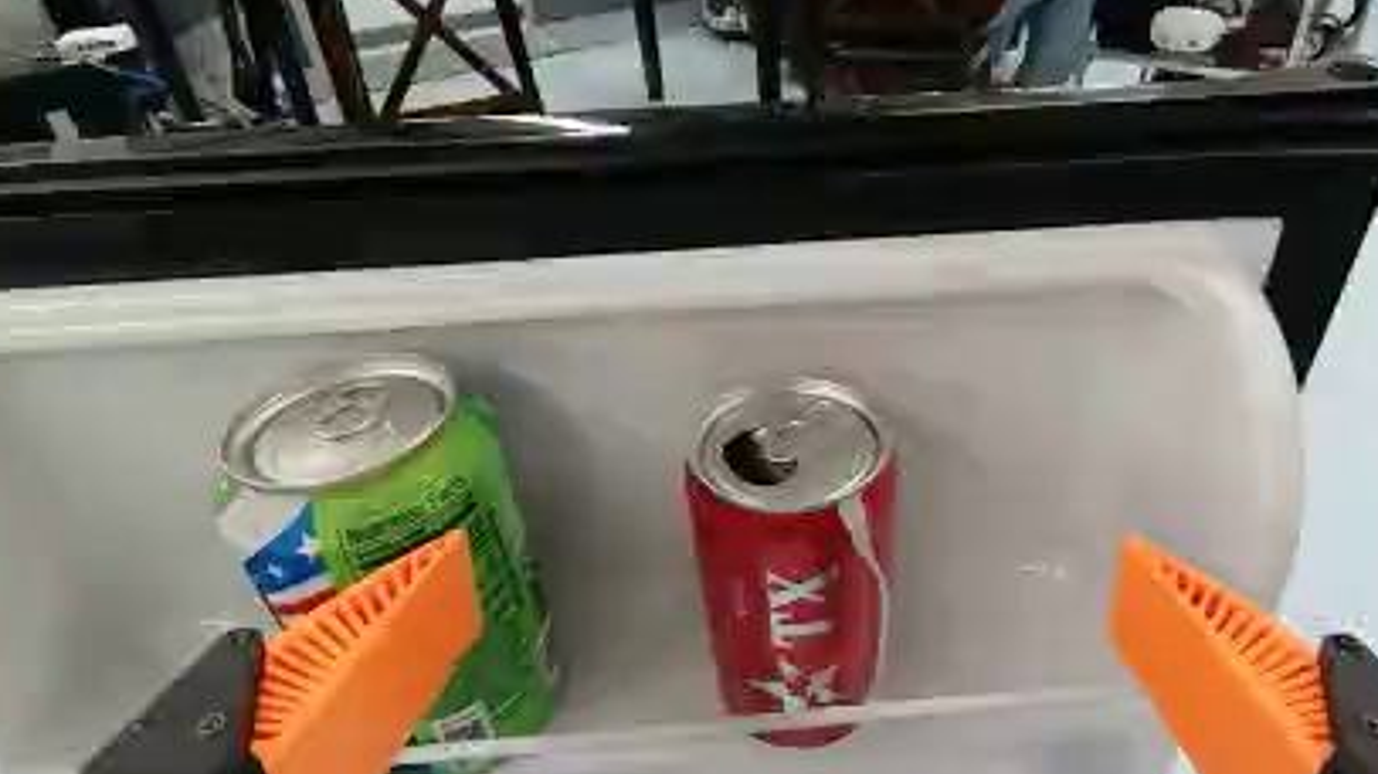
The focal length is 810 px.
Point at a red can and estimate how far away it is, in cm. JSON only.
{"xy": [795, 575], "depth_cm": 20.1}
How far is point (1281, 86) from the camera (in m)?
0.205
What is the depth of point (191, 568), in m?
0.262
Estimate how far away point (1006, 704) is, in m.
0.224
